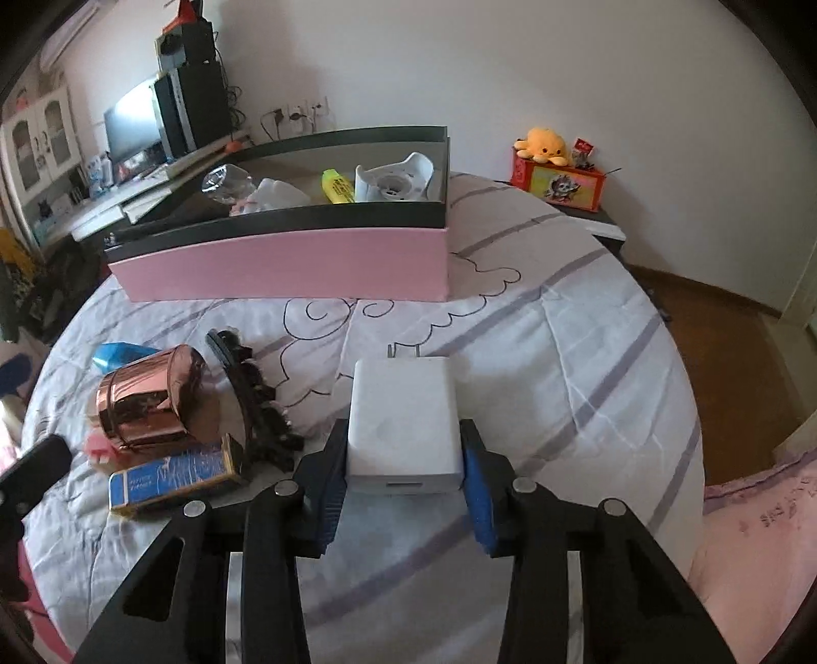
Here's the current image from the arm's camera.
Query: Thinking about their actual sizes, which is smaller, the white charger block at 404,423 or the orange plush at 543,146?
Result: The white charger block.
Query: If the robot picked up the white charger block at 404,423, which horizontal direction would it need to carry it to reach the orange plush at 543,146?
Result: Right.
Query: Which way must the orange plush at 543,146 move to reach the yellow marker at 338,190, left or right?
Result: Left.
